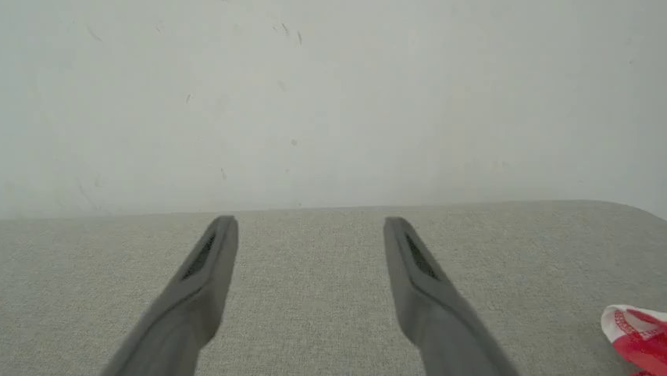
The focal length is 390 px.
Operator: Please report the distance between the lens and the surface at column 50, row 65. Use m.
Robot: 0.565 m
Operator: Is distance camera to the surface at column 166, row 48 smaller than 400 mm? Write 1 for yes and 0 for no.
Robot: 0
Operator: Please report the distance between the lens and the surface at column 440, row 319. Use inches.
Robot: 3.0 in
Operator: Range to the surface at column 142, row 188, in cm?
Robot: 63.1 cm
